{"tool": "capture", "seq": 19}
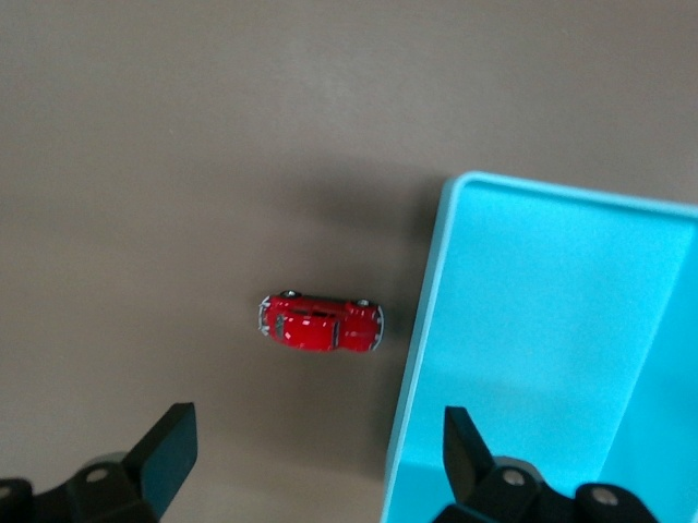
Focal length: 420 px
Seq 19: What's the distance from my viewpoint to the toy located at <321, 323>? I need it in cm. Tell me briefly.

About 36.5 centimeters from the camera.

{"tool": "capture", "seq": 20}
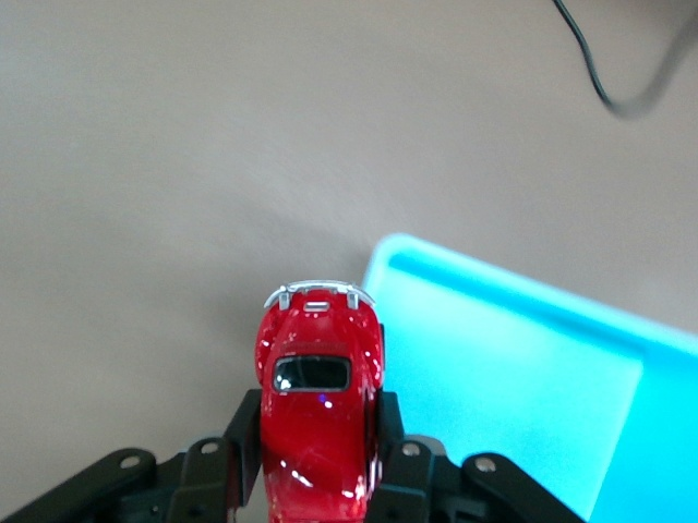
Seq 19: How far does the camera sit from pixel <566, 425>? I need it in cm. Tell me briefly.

Around 41.9 centimeters.

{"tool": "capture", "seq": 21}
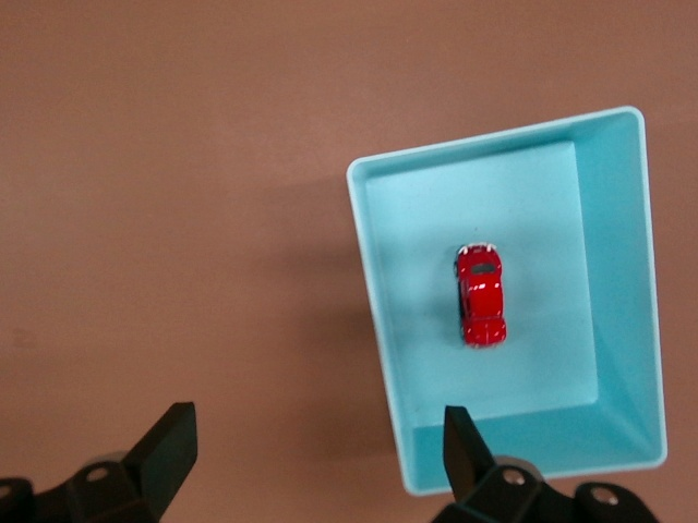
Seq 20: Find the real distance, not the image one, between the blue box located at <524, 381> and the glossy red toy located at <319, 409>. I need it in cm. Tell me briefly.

23.6 centimeters

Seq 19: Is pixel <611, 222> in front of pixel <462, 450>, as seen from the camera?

No

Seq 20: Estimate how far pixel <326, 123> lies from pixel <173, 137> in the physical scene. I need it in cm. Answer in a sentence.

That's roughly 11.2 centimeters.

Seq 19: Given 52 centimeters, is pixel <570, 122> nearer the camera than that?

Yes

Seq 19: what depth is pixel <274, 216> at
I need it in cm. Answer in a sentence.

It's 37.8 centimeters away.

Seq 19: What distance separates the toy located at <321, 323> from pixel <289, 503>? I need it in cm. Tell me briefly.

About 24.3 centimeters.

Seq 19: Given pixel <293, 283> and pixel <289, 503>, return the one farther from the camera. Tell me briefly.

Probably pixel <289, 503>.

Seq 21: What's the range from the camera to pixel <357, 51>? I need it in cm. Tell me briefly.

About 42.3 centimeters.

